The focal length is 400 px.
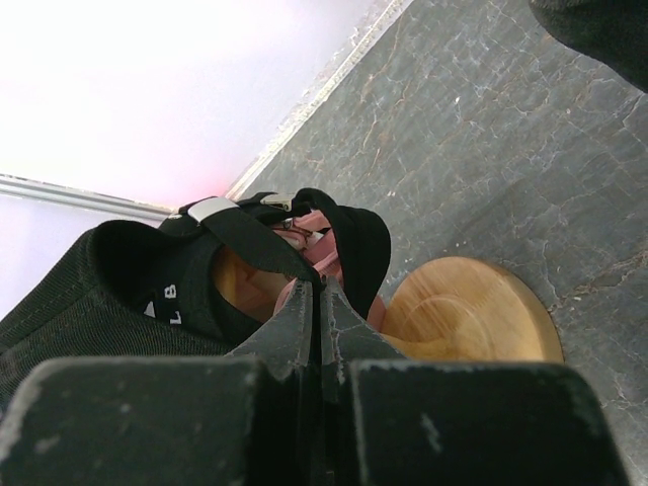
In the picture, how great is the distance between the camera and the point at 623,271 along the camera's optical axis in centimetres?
22.0

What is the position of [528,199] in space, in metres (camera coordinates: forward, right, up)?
(0.277, 0.144, 0.031)

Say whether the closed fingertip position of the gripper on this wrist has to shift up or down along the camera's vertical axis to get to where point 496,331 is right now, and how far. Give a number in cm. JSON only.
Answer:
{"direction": "down", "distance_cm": 3.8}

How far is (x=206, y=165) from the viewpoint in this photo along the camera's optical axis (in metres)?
0.779

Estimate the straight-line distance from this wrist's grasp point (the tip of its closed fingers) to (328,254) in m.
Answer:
0.020

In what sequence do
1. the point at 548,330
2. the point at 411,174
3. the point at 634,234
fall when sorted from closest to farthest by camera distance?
the point at 634,234, the point at 548,330, the point at 411,174

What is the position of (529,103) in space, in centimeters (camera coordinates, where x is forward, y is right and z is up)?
(28.8, 15.1, 10.3)

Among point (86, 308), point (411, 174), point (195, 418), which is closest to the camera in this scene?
point (195, 418)

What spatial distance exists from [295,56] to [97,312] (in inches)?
18.43

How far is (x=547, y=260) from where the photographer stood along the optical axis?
258 millimetres

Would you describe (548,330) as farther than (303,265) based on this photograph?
Yes

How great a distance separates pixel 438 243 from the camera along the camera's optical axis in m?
0.343

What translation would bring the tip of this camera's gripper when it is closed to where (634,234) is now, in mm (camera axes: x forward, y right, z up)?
(69, 175, 22)

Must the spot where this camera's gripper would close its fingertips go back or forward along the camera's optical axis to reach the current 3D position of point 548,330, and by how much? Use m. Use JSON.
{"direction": "forward", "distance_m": 0.090}

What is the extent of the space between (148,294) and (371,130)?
14.57 inches

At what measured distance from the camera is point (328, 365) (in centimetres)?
7.1

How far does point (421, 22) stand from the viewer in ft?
1.351

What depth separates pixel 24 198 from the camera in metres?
0.852

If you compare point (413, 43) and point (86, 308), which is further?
point (413, 43)

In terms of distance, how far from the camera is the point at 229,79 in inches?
21.73

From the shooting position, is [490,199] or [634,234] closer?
[634,234]

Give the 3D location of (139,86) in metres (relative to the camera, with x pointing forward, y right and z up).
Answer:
(0.566, -0.267, 0.228)

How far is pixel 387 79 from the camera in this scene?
17.70 inches

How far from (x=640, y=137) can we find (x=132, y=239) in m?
0.270

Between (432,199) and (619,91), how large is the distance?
6.06 inches

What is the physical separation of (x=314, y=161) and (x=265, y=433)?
0.558 meters

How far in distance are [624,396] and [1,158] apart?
0.992 m
